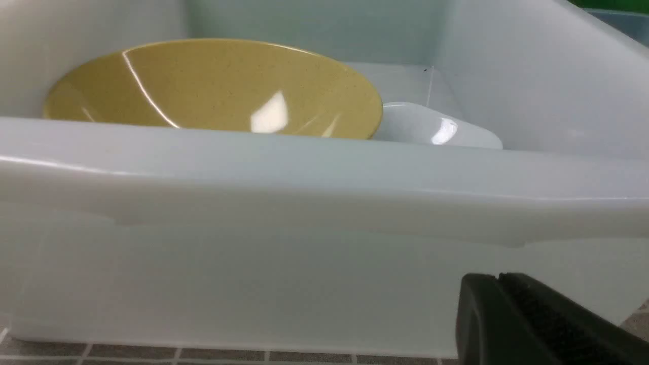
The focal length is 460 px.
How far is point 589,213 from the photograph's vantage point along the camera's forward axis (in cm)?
13.1

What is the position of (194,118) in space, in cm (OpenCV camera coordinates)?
(-10.7, -5.7, 37.3)

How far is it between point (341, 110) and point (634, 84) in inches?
7.15

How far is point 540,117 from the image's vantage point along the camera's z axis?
0.303 meters

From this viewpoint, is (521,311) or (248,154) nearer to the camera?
(521,311)

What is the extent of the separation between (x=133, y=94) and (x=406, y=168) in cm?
29.4

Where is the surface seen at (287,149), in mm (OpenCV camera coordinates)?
(-11, -11, 133)

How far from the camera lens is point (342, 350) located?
8.67 inches

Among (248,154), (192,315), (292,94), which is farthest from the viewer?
(292,94)

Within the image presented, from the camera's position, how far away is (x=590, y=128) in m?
0.247

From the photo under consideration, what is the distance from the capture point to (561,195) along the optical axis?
13.1 centimetres

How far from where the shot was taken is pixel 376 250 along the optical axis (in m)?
0.157

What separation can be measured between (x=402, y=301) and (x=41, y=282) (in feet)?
0.467

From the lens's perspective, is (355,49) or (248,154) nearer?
(248,154)

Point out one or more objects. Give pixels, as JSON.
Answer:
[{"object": "white box", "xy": [324, 178]}]

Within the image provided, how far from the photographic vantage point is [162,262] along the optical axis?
0.167 meters

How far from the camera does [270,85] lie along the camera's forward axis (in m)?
0.364

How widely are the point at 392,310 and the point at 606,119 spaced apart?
0.492 ft
